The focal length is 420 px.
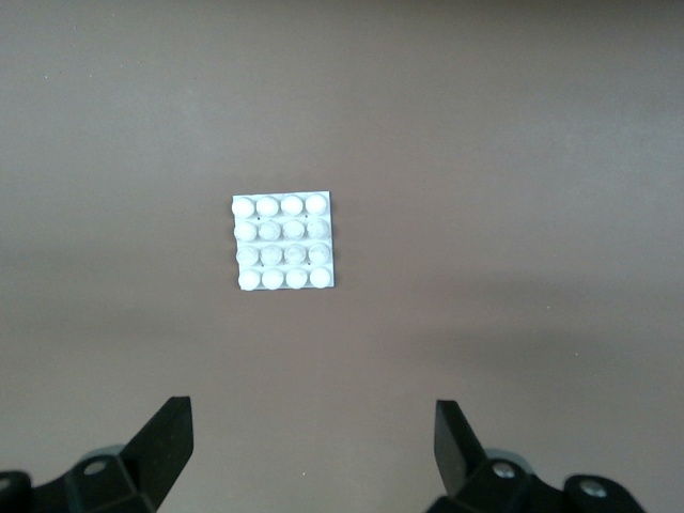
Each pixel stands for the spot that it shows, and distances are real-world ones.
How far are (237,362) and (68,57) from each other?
46.2 cm

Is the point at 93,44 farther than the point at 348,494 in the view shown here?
No

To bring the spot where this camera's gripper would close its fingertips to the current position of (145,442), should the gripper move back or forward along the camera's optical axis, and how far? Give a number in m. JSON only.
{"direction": "back", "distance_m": 0.046}

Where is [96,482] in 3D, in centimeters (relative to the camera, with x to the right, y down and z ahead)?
(-6.1, 5.5, 10.1)

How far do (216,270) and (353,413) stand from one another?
28.1 cm

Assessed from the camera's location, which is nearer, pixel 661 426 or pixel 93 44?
pixel 93 44

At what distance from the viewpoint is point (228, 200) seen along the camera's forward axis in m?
0.552

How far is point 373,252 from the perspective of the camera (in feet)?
1.820

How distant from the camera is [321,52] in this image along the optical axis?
1.687 ft

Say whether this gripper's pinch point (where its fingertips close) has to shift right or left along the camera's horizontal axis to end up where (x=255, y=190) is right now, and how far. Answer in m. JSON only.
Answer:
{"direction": "left", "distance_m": 0.107}

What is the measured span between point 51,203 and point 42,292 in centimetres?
12.9

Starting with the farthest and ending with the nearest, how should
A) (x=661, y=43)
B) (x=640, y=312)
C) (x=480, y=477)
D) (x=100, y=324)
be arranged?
1. (x=100, y=324)
2. (x=640, y=312)
3. (x=661, y=43)
4. (x=480, y=477)

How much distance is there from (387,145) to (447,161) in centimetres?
7.9

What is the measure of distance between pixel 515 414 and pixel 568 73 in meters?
0.457

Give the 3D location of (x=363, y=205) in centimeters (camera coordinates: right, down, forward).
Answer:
(2.5, -6.9, 54.5)

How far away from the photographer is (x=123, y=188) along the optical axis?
556 millimetres

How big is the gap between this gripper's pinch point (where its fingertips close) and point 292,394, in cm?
45.7

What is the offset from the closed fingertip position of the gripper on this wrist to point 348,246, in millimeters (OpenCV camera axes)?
(16, -76, 391)

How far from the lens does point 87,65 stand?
0.531m

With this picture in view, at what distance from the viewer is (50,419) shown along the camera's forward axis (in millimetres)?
619

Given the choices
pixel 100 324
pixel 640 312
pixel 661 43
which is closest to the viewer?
pixel 661 43

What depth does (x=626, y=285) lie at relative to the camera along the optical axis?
1.789ft

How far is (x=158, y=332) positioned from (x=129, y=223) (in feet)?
0.520

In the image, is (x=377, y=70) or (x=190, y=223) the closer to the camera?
(x=377, y=70)

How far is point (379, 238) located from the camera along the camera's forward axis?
55.1 centimetres

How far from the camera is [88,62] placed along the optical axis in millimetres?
530

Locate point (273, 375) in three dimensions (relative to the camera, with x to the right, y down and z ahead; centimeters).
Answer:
(-10.3, 16.8, 59.1)
